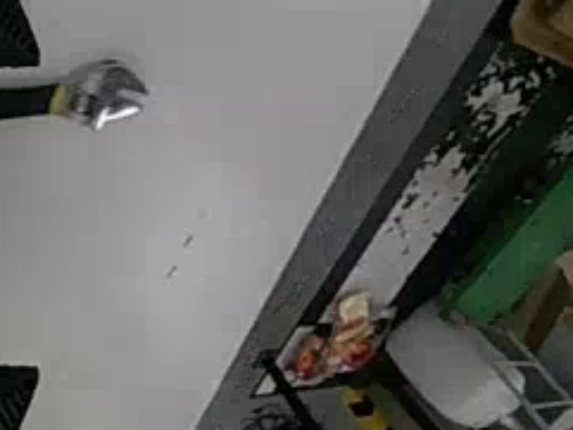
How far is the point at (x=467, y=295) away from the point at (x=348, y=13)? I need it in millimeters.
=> ~2128 millimeters
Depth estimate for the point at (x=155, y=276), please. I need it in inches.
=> ~19.1 inches
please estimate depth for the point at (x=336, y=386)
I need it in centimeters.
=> ~263.0 centimeters
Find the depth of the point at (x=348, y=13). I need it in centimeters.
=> ~43.0 centimeters
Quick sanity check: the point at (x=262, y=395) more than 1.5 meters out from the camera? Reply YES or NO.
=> YES
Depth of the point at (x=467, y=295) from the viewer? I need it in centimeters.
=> ~235.8 centimeters
